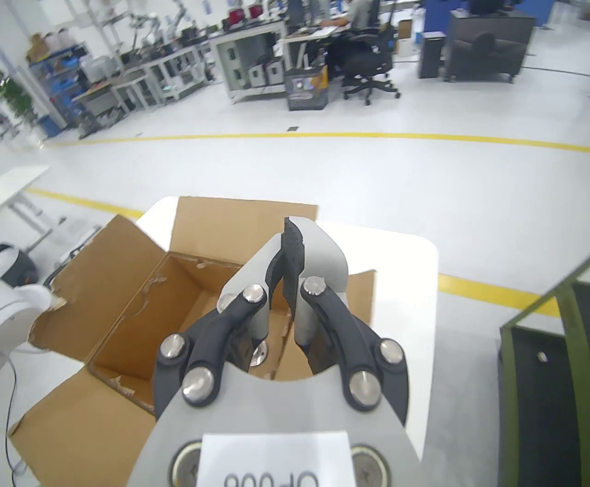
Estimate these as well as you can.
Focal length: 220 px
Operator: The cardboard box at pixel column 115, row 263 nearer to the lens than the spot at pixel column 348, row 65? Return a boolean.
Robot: True
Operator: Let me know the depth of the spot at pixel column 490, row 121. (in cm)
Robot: ~182.7 centimetres
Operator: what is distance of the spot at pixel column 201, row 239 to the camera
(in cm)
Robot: ~43.3 centimetres
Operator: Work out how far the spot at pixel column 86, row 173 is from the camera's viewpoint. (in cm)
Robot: ~284.7 centimetres
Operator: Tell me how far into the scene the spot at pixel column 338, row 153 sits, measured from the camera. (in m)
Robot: ~1.937 metres
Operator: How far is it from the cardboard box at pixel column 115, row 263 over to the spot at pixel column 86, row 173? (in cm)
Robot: ~357.1 centimetres
